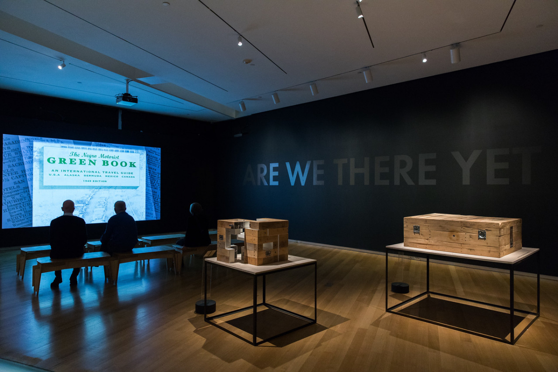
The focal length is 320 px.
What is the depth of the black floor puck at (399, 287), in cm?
444.5
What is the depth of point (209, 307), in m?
3.662
